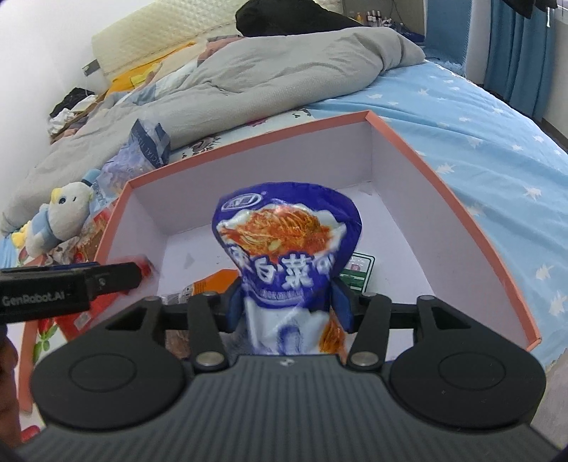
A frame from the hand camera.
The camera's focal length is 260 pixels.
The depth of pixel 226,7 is 51.2 inches.
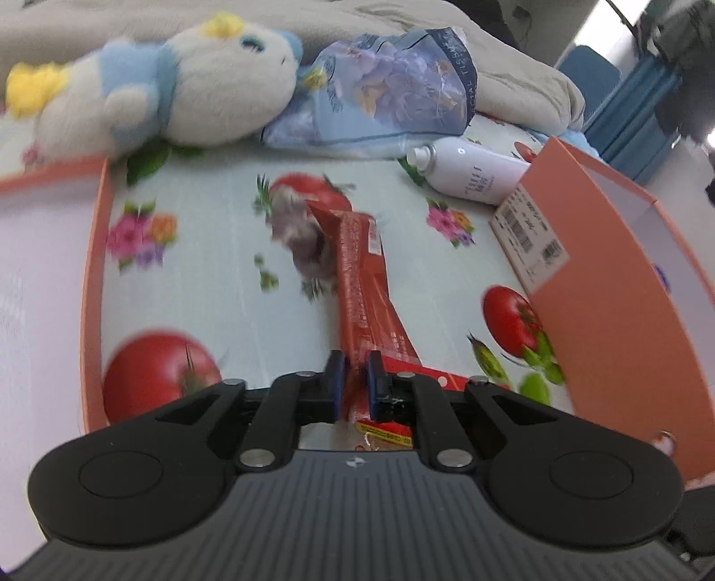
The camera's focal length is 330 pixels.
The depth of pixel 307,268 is 8.5 inches.
